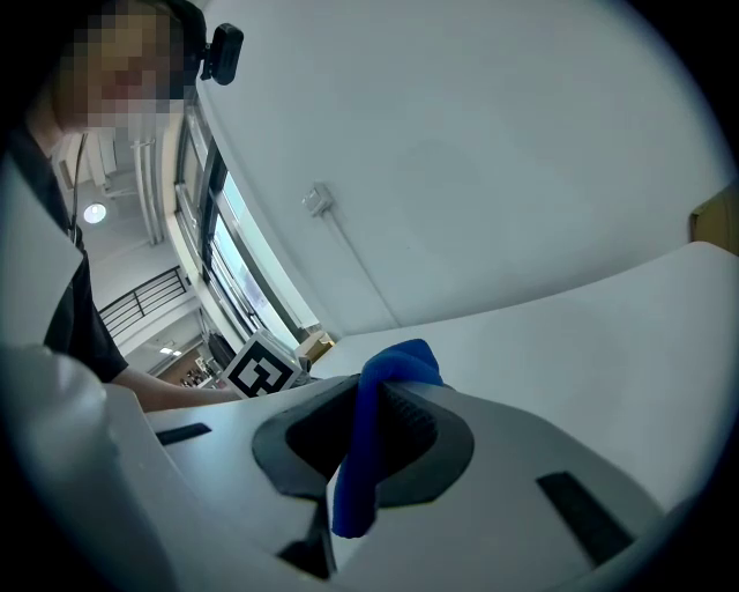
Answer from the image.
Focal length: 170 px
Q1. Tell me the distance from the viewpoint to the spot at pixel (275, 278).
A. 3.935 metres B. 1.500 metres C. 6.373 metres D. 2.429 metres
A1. B

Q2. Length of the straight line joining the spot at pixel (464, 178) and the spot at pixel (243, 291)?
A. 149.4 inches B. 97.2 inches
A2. B

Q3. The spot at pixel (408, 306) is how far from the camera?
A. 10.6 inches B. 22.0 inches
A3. B

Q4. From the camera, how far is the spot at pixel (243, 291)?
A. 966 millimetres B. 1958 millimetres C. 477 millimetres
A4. B

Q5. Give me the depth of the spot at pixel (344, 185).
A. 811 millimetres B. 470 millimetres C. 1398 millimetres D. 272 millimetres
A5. B

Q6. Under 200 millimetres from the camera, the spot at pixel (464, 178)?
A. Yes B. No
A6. B

